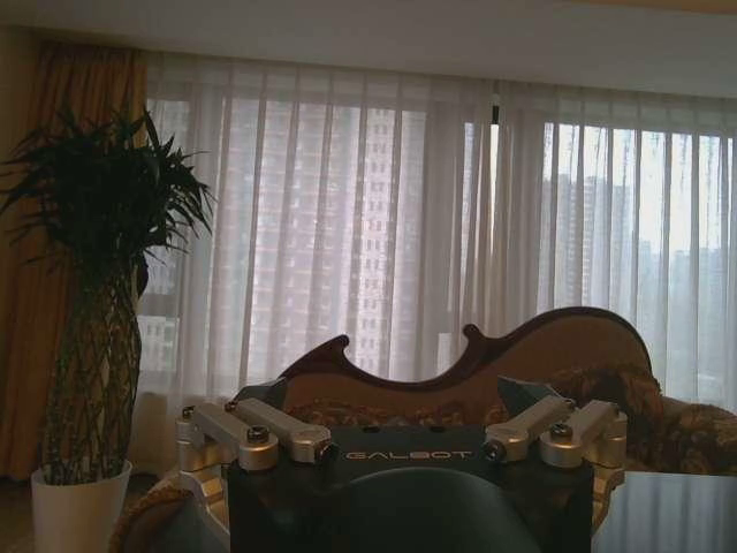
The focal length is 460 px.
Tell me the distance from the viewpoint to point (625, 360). Somewhere near 1.80 m.
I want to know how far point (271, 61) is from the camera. It's roughly 2.59 m from the lens.
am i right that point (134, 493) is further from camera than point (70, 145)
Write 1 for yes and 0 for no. 1
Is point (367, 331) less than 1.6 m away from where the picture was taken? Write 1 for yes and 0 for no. 0
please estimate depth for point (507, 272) I'd say 2.62 m.
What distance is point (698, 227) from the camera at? Depth: 2.69 m.
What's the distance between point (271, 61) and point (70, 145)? Just about 1.30 m.
